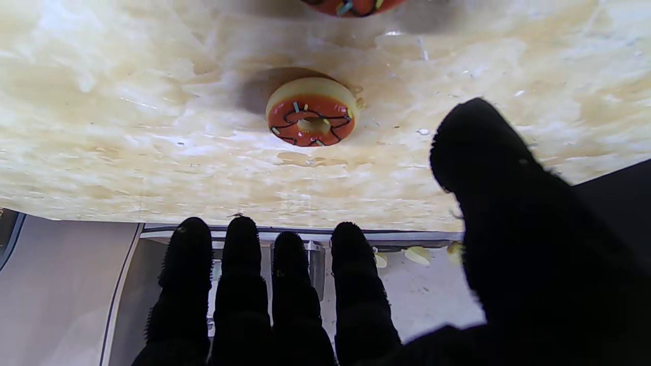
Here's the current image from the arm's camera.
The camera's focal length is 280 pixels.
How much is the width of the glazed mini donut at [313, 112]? 46mm or so.
